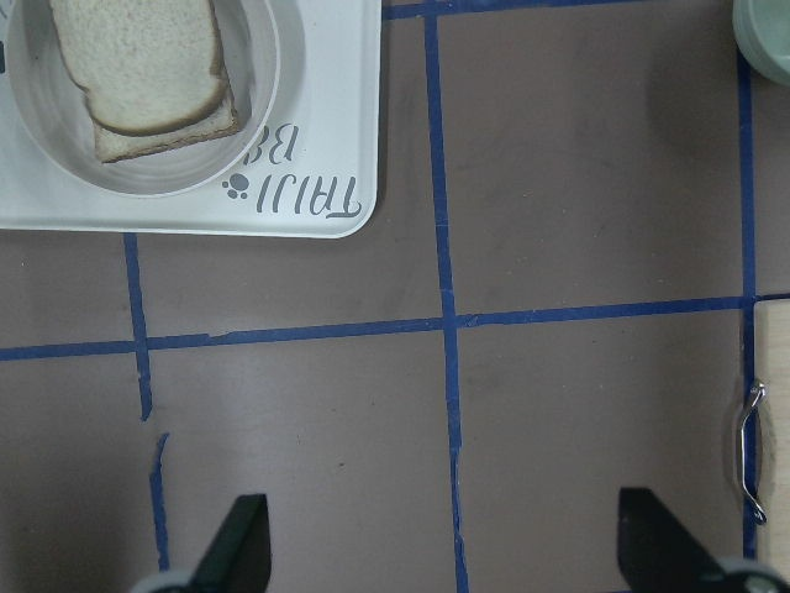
Operator: What is the forward (approach-axis) distance from the jaw tips to the bread located at (143, 58)?
Robot: Approximately 25.8 cm.
Operator: what's the in-plane offset to the bread located at (143, 58) from the tool tip's line
Robot: 18.8 cm left; 19.5 cm up.
